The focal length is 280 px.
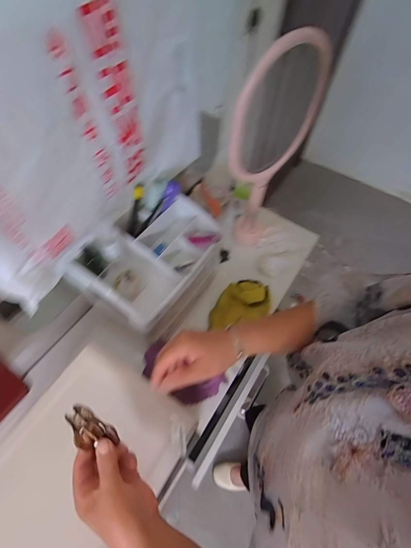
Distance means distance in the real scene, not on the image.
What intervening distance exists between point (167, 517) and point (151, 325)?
3.423ft

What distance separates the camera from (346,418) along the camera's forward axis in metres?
0.258

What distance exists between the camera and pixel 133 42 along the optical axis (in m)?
0.499

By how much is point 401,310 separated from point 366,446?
0.144 m

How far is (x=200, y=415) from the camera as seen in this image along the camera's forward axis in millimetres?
621

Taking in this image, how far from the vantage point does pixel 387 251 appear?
1659mm

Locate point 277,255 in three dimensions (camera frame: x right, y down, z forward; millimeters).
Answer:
(205, -54, 791)

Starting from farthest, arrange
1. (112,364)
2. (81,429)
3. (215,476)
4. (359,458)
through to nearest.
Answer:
(215,476) > (112,364) > (81,429) > (359,458)

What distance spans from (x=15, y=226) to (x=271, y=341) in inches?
14.90

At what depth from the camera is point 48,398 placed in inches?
20.12

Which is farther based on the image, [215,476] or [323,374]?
[215,476]

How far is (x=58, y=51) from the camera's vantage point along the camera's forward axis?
321 millimetres

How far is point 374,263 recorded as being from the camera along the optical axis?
164.3 cm

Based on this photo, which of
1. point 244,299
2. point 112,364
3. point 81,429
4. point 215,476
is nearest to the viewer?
point 81,429

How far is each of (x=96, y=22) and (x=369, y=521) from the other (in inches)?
22.45

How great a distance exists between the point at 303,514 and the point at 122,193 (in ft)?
1.718

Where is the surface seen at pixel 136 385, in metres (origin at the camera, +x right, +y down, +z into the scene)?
(-0.115, 0.186, 0.464)

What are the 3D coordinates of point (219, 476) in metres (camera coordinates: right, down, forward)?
(0.059, 0.841, 1.144)

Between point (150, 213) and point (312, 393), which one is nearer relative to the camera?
point (312, 393)

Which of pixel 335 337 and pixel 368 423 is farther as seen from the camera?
pixel 335 337

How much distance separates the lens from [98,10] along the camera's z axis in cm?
33.3

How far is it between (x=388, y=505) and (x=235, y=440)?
113.0 cm

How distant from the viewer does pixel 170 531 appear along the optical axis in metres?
0.314
